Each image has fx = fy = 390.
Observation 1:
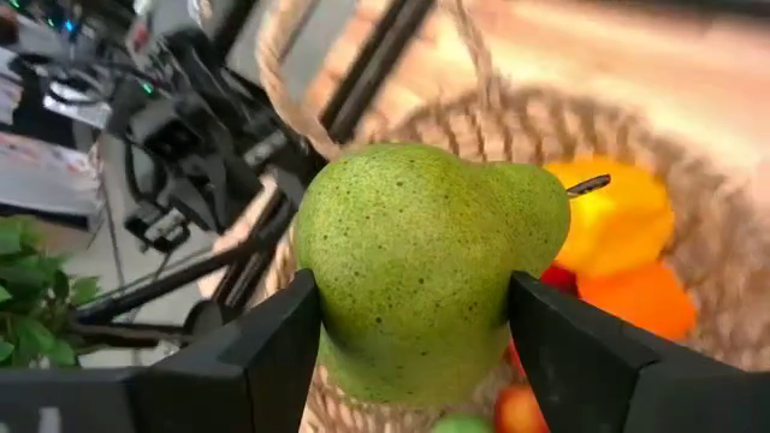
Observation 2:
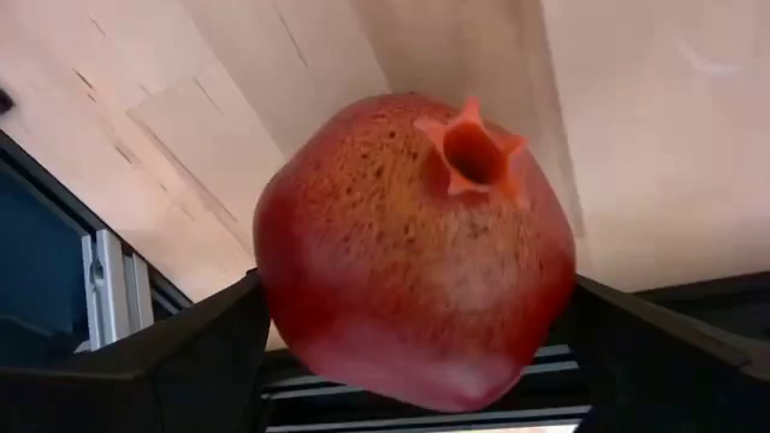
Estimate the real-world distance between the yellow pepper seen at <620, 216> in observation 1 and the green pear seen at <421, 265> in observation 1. Close to 19.3 cm.
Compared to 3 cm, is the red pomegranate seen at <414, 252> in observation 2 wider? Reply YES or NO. YES.
